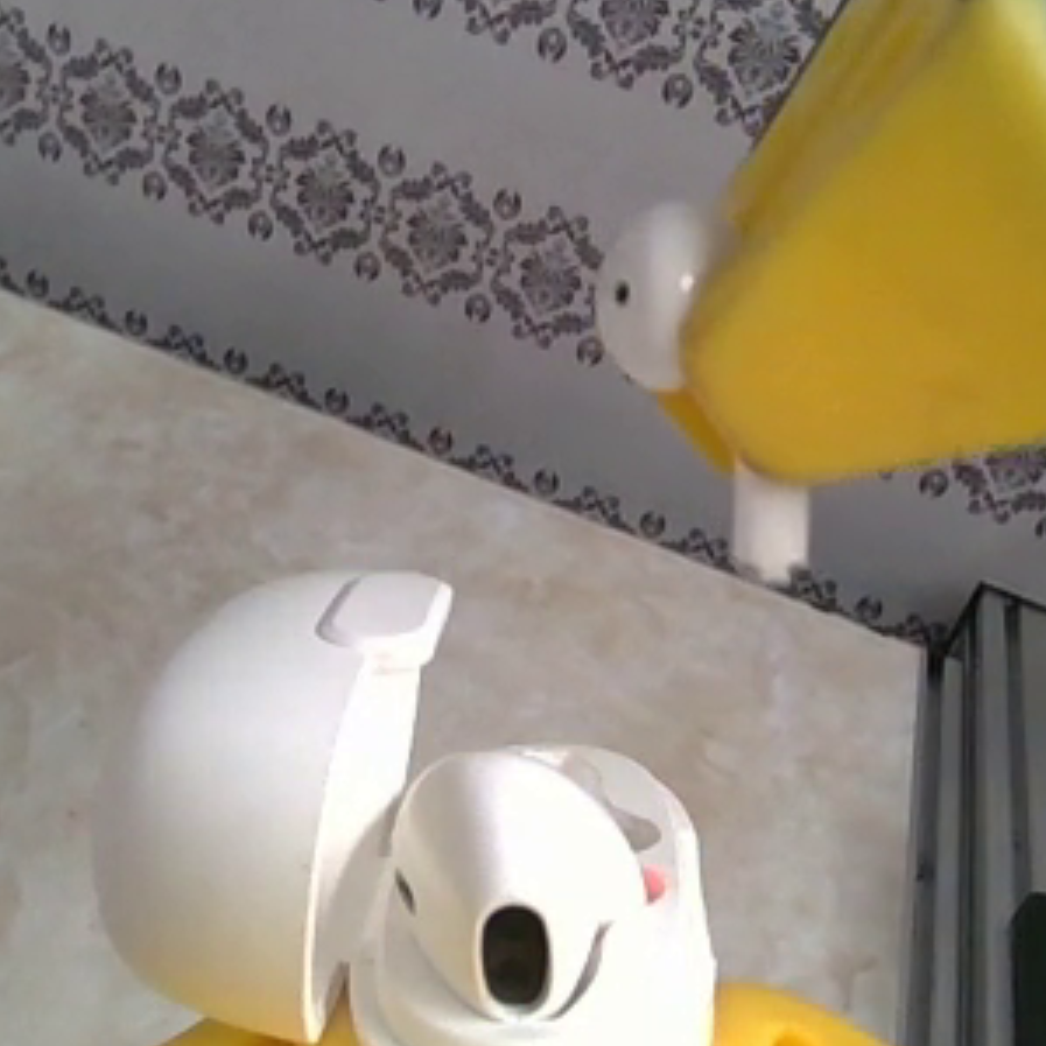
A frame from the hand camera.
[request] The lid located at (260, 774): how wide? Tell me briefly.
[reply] Probably around 15mm.
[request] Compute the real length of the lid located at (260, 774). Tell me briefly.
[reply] 26mm or so.
